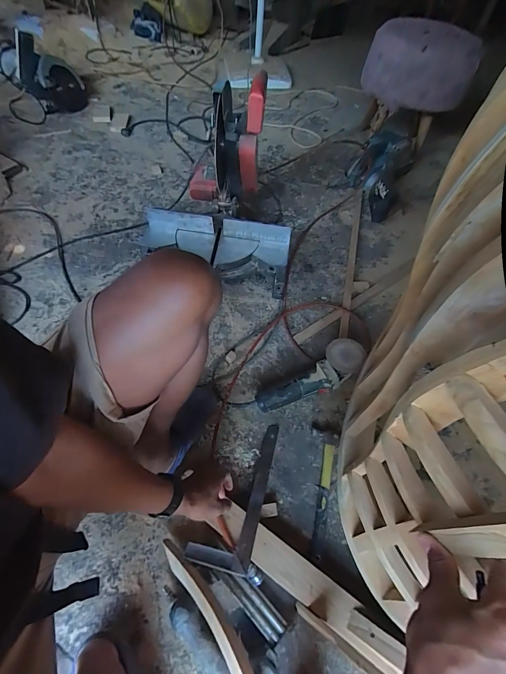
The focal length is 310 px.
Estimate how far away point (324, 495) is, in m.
0.66
